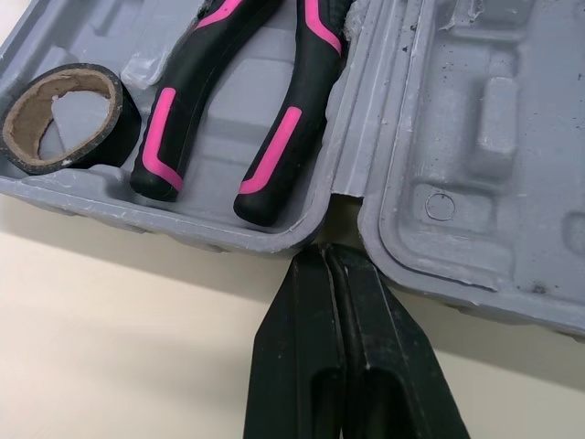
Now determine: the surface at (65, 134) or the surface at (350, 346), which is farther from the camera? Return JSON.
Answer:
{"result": "surface at (65, 134)"}
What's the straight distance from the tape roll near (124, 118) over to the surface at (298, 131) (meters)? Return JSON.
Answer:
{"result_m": 0.057}
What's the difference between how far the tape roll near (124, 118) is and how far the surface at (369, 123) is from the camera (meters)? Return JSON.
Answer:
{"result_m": 0.020}
